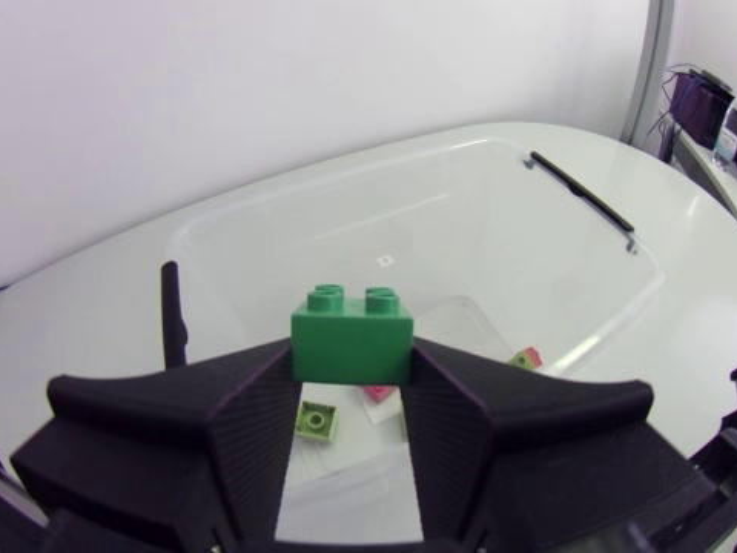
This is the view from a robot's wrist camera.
Between the open container at <489, 200> and the raised green brick at <352, 334>, the distance is 25.0 cm.
The z-distance from the camera to the raised green brick at <352, 334> is 9.5 cm.
Of the two, the spot at <80, 185> and the spot at <516, 205>, the farther is the spot at <80, 185>.
Between the open container at <489, 200> and the spot at <525, 180>, the more distant from the lens is the open container at <489, 200>.
A straight line from the spot at <435, 52> to the spot at <361, 496> would be 66.9 cm long.
In this image, the depth of the spot at <435, 52> is roughly 53.5 cm.
The spot at <372, 427> sits 29.0 cm from the camera.
Taking depth into account, the spot at <80, 185> and the spot at <525, 180> are 60.9 cm apart.
